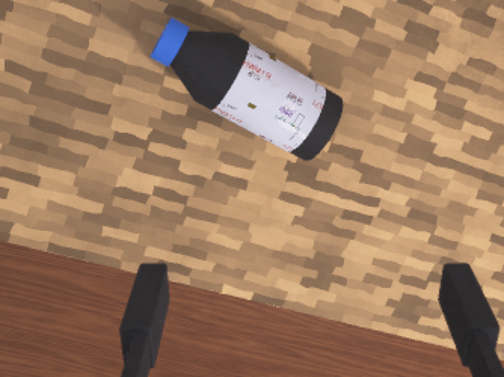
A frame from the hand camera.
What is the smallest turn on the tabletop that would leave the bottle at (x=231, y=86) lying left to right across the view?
~30 degrees
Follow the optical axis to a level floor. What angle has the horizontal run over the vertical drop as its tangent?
~21 degrees
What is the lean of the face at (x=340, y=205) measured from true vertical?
~90 degrees
